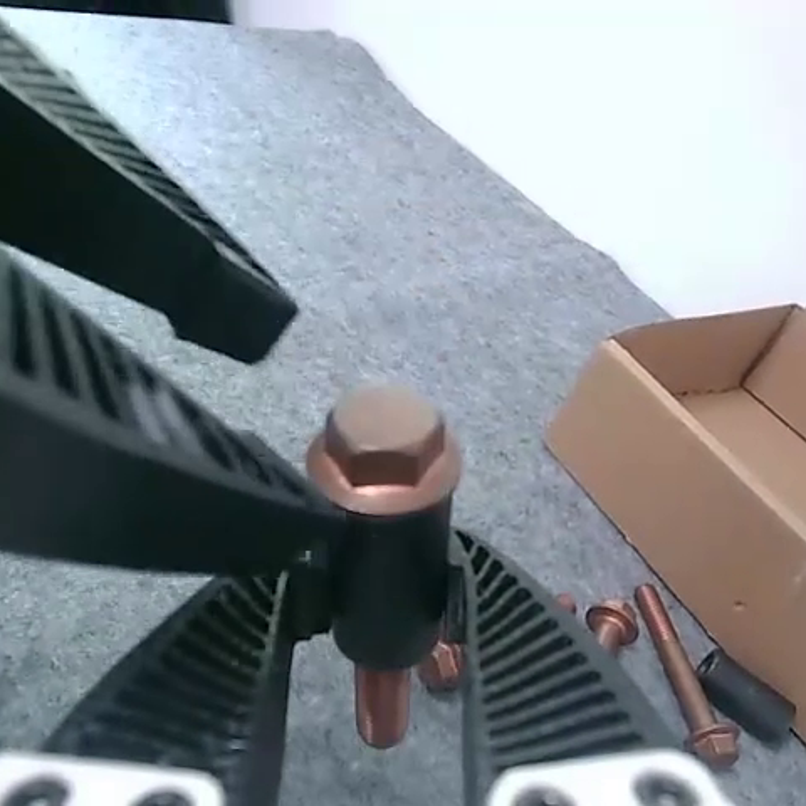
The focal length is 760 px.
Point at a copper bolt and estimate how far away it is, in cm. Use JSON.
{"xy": [712, 739], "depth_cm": 26.9}
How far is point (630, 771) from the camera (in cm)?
7.4
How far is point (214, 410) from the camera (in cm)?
32.5
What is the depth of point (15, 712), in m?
0.22
